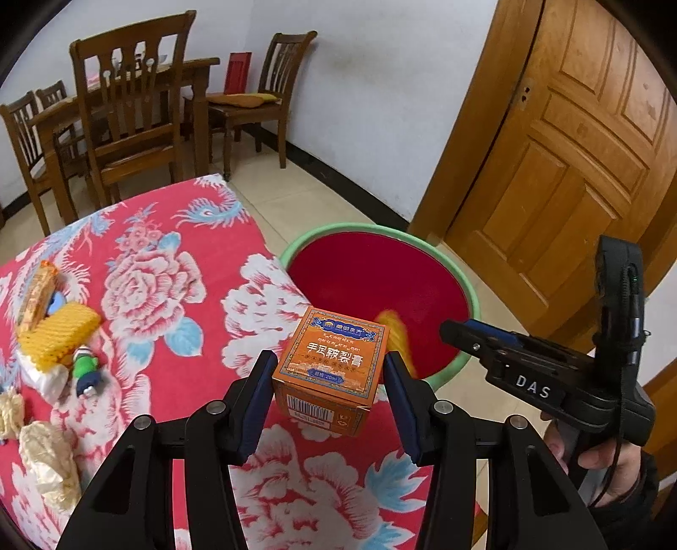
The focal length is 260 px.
Prompt: Please tell me the depth of the spot at pixel (261, 462) as seen from the camera. Answer in centimeters.
Response: In this image, the depth of the spot at pixel (261, 462) is roughly 14.2 cm.

Prompt: If you measured from the camera, would the spot at pixel (156, 408) or the spot at pixel (345, 133) be closer?
Response: Of the spot at pixel (156, 408) and the spot at pixel (345, 133), the one in front from the camera's view is the spot at pixel (156, 408).

Prompt: How far away from the viewer does the spot at pixel (315, 403) sit, in centimeters?
Response: The image puts the spot at pixel (315, 403) at a depth of 10.6 cm.

Prompt: Tell me: the spot at pixel (145, 307) or the spot at pixel (394, 186), which is nearer the camera?
Response: From the camera's viewpoint, the closer of the spot at pixel (145, 307) and the spot at pixel (394, 186) is the spot at pixel (145, 307).

Prompt: Estimate the camera's range to the spot at pixel (275, 241). Answer in centimeters.
Response: The distance from the camera to the spot at pixel (275, 241) comes out to 110.8 cm.

